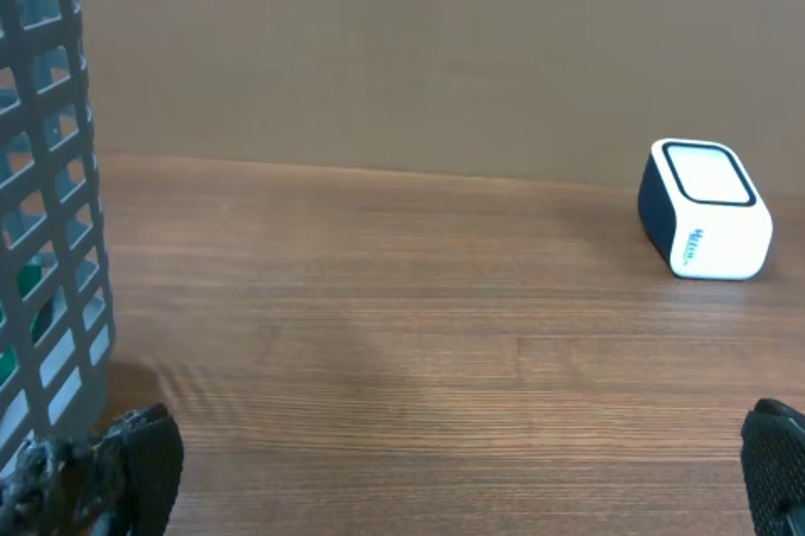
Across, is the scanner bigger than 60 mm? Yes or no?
Yes.
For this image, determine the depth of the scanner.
About 463 mm.
